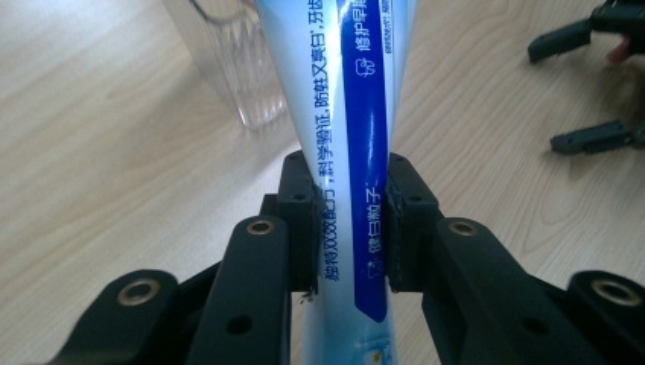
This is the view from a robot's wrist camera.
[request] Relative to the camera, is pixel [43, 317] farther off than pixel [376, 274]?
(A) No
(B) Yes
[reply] (B)
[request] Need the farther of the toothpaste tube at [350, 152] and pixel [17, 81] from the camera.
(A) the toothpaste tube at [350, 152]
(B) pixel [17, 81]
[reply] (B)
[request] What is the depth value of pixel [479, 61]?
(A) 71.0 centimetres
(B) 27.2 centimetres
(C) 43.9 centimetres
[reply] (B)
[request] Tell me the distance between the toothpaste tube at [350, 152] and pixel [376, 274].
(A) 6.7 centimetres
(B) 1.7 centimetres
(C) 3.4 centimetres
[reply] (C)
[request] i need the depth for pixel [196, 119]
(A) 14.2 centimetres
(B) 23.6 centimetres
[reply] (B)
